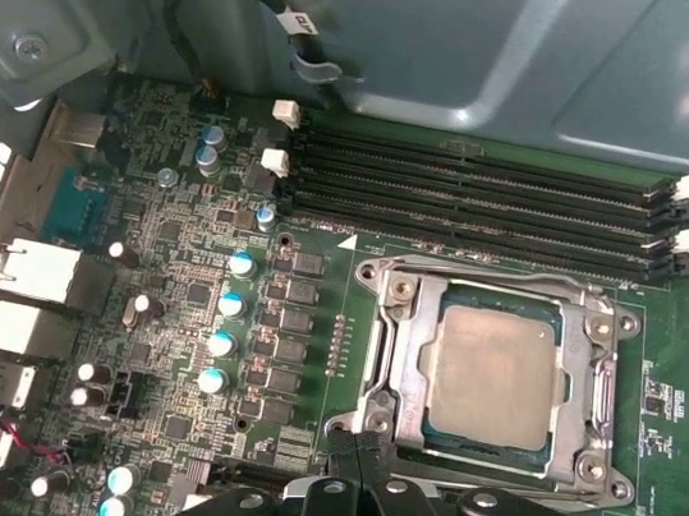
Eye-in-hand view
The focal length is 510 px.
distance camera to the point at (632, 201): 0.194 meters
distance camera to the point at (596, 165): 0.199 meters
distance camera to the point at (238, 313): 0.173 meters
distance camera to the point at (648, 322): 0.185 meters
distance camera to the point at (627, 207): 0.194 meters
